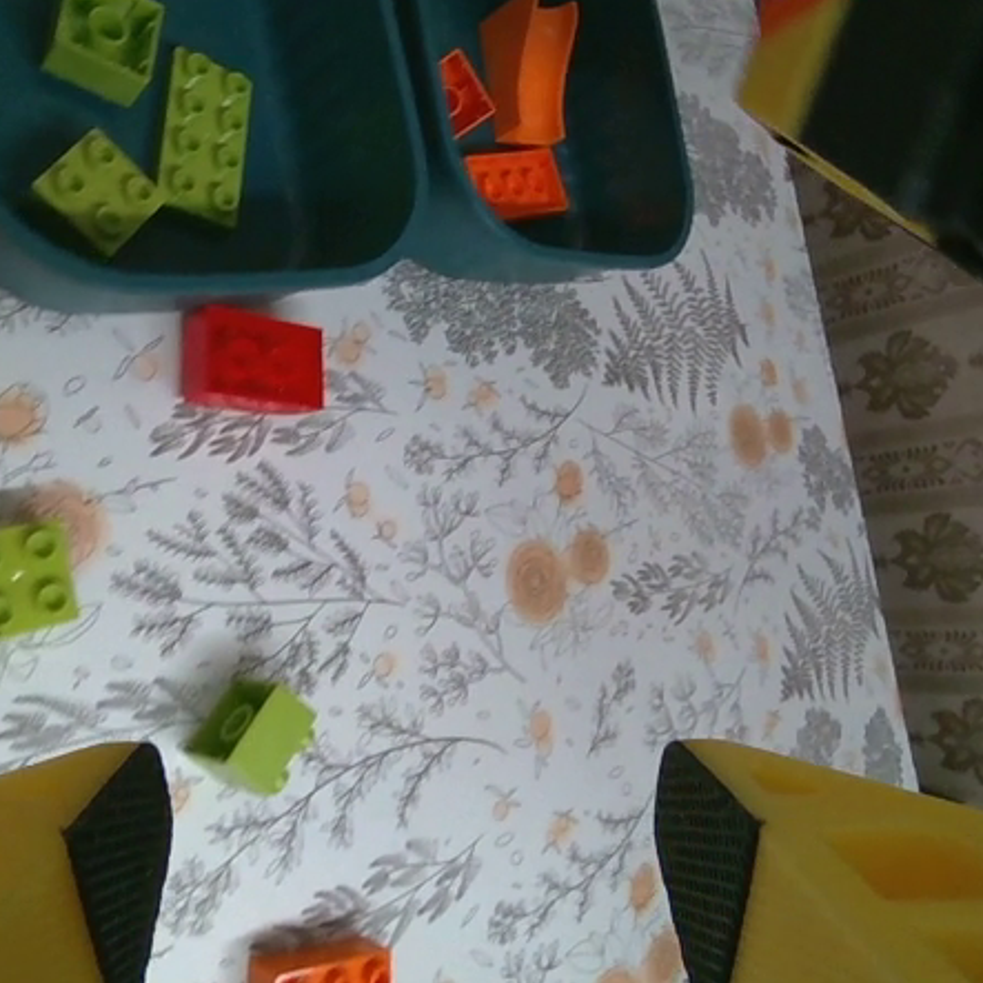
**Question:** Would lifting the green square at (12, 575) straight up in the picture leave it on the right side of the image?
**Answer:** No.

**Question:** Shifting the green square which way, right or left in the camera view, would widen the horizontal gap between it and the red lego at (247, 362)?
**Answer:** Left.

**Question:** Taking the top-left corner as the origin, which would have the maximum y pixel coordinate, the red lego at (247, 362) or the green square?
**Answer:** The green square.

